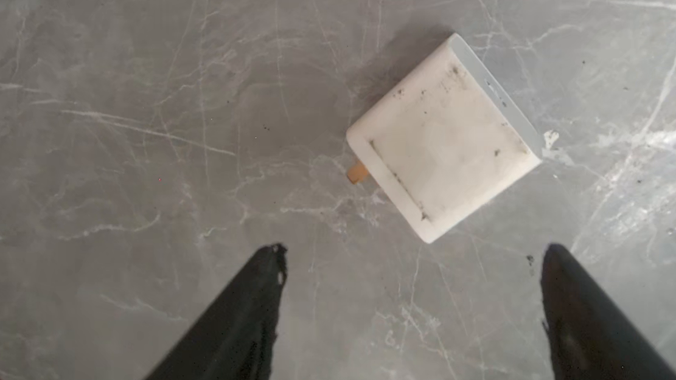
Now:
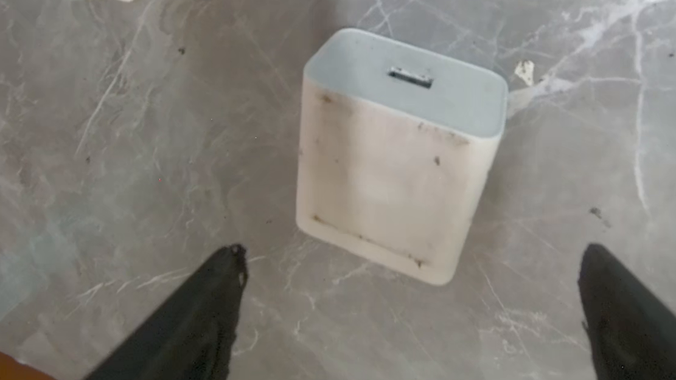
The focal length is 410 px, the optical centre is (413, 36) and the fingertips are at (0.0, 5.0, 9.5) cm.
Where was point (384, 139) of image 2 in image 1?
[472, 118]
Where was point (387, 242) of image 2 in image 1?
[412, 189]
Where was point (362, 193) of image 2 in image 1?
[426, 143]
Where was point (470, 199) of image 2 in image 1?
[495, 191]
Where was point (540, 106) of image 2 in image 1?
[544, 165]
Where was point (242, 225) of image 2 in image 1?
[238, 117]
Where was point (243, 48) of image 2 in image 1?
out of view
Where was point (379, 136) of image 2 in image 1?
[471, 114]
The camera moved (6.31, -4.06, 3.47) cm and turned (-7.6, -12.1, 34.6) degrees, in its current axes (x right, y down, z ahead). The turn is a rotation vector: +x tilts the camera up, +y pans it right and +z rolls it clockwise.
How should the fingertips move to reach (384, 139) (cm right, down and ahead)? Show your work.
In image 1: (472, 118)
Lens distortion: small
With the camera's turn undone = (472, 118) rotated by (7.6, 12.1, -34.6) degrees = (581, -8)
Shift in x = 581 − 384 = 197 px
Pixels from centre = 581 − 413 = 168 px
Depth = (focal length × move right − pixels from centre × move ahead) ÷ shift = (410 × 6.31 − 168 × 3.47) ÷ 197 = (2587.1 − 582.96) ÷ 197 = 2004.14 ÷ 197 = 10.2 cm
Right of the camera ≈ -0.7 cm
Down from the camera ≈ 2.4 cm
Offset = (right, down, depth) − fingertips = (-0.7, 2.4, 10.2) − (0.0, 5.0, 9.5) = (-0.7, -2.6, 0.7) cm
Between the fingers? no
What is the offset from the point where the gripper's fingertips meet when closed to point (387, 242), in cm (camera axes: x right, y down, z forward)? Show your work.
In image 1: (412, 189)
Lens distortion: small
With the camera's turn undone = (412, 189) rotated by (7.6, 12.1, -34.6) degrees = (566, 86)
Shift in x = 566 − 387 = 179 px
Pixels from centre = 566 − 413 = 153 px
Depth = (focal length × move right − pixels from centre × move ahead) ÷ shift = (410 × 6.31 − 153 × 3.47) ÷ 179 = (2587.1 − 530.91) ÷ 179 = 2056.19 ÷ 179 = 11.5 cm
Right of the camera ≈ -0.7 cm
Down from the camera ≈ 5.4 cm
Offset = (right, down, depth) − fingertips = (-0.7, 5.4, 11.5) − (0.0, 5.0, 9.5) = (-0.7, 0.4, 2.0) cm
Between the fingers? no
